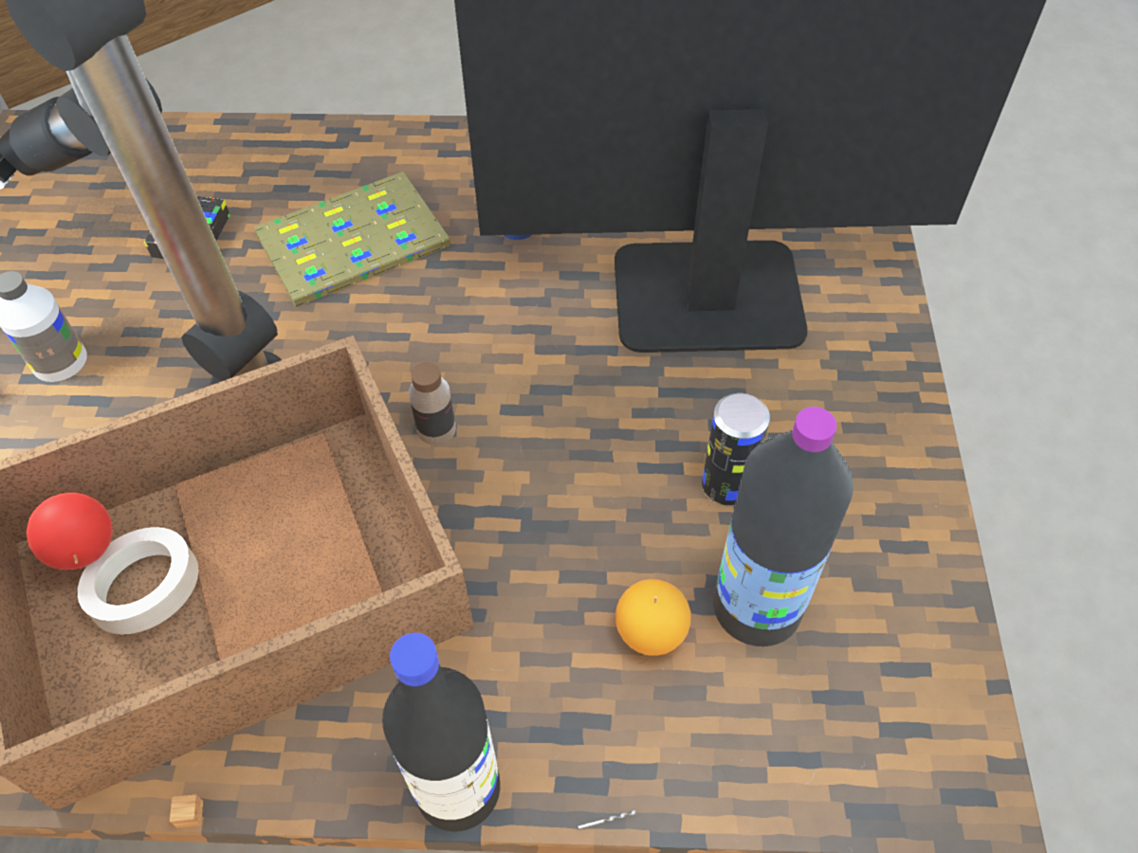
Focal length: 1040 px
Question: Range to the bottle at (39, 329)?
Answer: The scene depth at the bottle at (39, 329) is 113.0 centimeters.

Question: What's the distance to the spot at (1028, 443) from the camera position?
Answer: The camera is separated from the spot at (1028, 443) by 226.2 centimeters.

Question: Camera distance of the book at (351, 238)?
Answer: From the lens, the book at (351, 238) is about 130.4 centimeters away.

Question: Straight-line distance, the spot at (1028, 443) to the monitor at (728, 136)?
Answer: The 3D distance between the spot at (1028, 443) and the monitor at (728, 136) comes to 153.0 centimeters.

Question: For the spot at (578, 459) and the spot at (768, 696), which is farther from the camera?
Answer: Between the spot at (578, 459) and the spot at (768, 696), the one lying at greater depth is the spot at (578, 459).

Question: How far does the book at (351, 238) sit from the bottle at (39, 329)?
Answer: The bottle at (39, 329) and the book at (351, 238) sit about 37.1 centimeters from each other.

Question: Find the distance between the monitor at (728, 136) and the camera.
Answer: The monitor at (728, 136) appears at a camera distance of 102.3 centimeters.

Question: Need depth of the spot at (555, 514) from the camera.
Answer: Relative to the camera, the spot at (555, 514) sits at a depth of 108.9 centimeters.

